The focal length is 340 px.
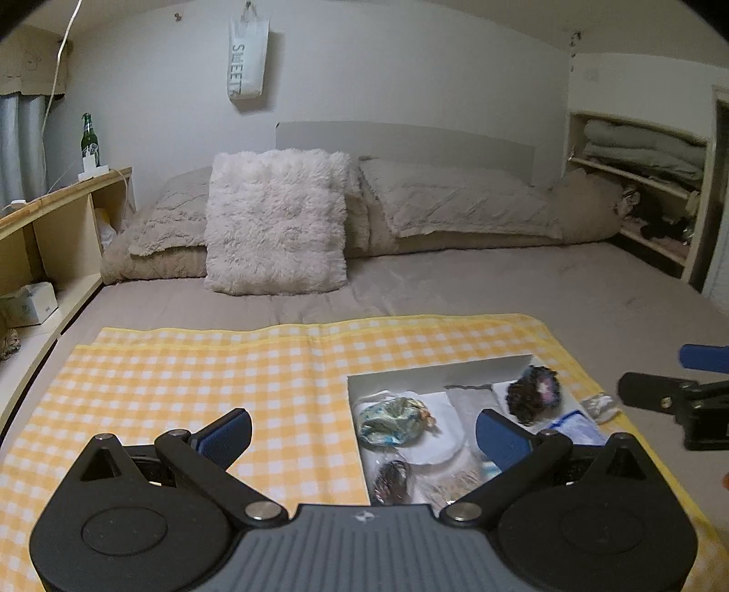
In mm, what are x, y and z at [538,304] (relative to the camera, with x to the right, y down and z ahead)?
(432, -71, 763)

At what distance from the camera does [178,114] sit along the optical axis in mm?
880

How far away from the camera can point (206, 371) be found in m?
0.54

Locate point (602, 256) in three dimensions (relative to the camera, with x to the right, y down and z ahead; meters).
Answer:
(0.936, -0.300, 1.073)

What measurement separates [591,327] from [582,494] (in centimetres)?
79.4

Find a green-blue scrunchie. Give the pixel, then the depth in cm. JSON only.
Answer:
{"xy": [392, 421], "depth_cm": 39.8}

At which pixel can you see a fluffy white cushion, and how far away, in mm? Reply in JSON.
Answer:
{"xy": [274, 221], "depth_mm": 737}

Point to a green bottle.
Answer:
(90,141)

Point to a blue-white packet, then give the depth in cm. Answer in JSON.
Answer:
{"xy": [577, 428], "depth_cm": 35.7}

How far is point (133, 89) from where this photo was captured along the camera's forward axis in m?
0.76

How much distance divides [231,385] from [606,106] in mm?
1812

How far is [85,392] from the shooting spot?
432mm

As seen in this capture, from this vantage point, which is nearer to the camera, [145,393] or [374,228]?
[145,393]

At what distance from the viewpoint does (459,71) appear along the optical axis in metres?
1.04

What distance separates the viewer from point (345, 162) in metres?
0.79

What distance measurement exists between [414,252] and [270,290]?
0.47 meters

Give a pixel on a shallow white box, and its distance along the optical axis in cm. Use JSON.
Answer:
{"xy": [438, 371], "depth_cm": 50.0}

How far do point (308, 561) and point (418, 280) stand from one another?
0.85 m

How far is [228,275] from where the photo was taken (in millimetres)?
759

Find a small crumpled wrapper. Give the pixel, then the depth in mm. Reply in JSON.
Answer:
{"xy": [602, 405], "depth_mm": 441}

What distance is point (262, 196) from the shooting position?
72.8 centimetres

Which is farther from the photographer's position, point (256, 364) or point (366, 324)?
point (366, 324)

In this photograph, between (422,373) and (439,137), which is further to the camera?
(439,137)
